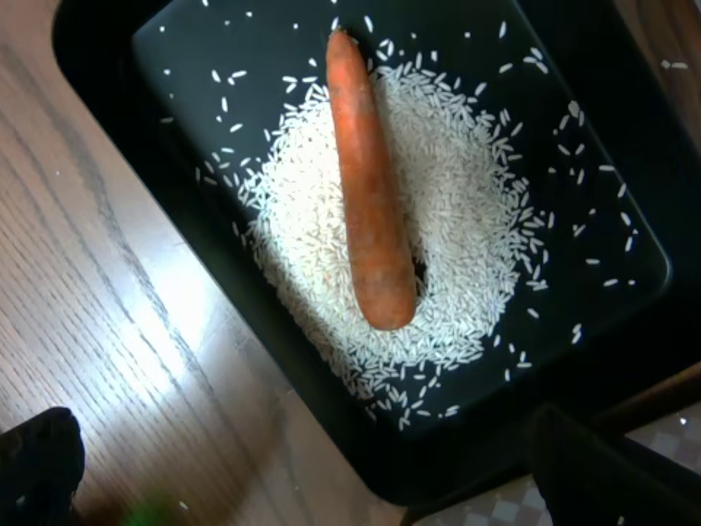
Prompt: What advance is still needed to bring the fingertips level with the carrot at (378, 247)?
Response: about 11.8 centimetres

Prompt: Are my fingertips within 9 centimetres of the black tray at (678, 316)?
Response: no

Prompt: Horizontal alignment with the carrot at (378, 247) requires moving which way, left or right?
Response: right

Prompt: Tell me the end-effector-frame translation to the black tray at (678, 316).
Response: right 17.7 centimetres, down 4.6 centimetres and forward 11.5 centimetres

